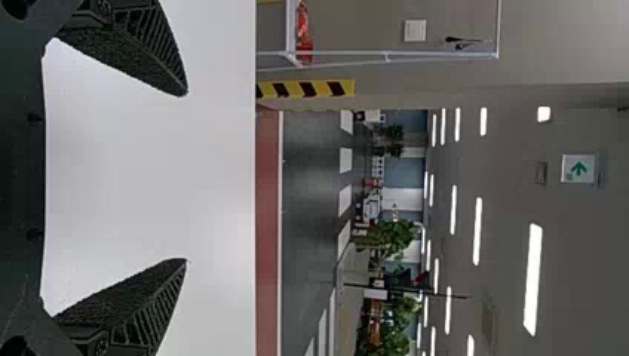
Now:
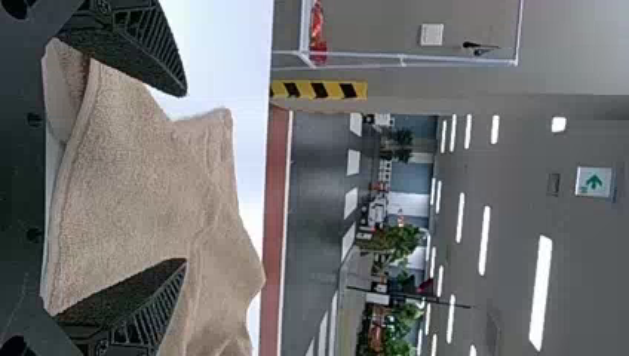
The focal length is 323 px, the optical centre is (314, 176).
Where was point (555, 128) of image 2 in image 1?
[540, 118]
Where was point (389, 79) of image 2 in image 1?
[375, 75]
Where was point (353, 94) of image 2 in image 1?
[341, 91]
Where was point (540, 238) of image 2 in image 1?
[531, 225]
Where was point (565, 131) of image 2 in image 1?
[550, 120]
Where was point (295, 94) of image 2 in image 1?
[284, 94]
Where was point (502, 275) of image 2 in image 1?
[495, 264]
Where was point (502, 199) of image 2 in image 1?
[492, 190]
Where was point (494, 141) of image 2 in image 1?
[483, 133]
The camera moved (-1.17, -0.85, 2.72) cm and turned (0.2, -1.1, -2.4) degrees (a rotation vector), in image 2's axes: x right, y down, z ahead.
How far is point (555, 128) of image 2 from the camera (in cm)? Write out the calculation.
Same point in image 1: (540, 118)
Lens distortion: small
Without the rotation = (540, 118) rotated by (-0.2, 1.1, 2.4) degrees = (551, 128)
Parallax in x = 551 - 555 = -4 px, too small to triangulate
Estimated depth ~ 348.3 cm
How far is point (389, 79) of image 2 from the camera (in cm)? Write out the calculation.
Same point in image 1: (375, 75)
Lens distortion: small
Without the rotation = (375, 75) rotated by (-0.2, 1.1, 2.4) degrees = (386, 79)
Parallax in x = 386 - 389 = -3 px, too small to triangulate
Estimated depth ~ 197.6 cm
